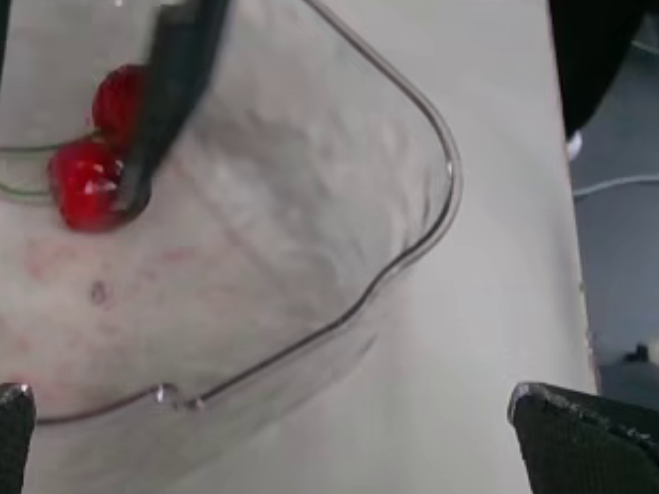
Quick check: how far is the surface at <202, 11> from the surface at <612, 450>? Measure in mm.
152
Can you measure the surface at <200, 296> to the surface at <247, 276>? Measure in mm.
18
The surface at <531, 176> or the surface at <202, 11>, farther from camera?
surface at <531, 176>
